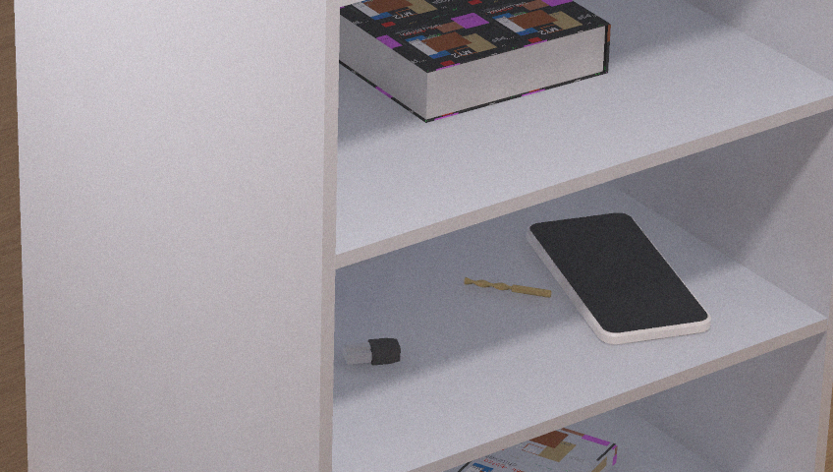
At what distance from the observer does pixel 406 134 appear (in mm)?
2022

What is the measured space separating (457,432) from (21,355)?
196.4 centimetres

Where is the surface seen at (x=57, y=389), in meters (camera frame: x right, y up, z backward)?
(-0.220, -0.094, -2.188)

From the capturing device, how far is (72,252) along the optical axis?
212.3 cm

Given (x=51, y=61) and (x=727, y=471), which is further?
(x=727, y=471)

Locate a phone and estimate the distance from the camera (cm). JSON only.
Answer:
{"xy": [618, 278], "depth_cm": 217.9}

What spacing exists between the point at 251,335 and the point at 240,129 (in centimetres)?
12.3

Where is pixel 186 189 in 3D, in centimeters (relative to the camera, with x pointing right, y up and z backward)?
(-12.8, 2.6, -198.9)

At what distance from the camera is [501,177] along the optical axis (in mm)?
1978

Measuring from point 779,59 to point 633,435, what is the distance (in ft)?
1.052

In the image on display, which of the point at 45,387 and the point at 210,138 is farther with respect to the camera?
the point at 45,387

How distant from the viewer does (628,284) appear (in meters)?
2.173

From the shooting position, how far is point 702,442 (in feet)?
7.541

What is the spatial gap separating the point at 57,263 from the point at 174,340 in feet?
0.427

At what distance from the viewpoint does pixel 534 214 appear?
2.267 m

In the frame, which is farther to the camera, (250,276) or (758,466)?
(758,466)

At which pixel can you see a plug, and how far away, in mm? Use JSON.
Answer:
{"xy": [373, 352], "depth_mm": 2089}

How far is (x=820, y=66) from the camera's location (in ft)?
6.898

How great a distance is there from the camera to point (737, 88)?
208.5cm
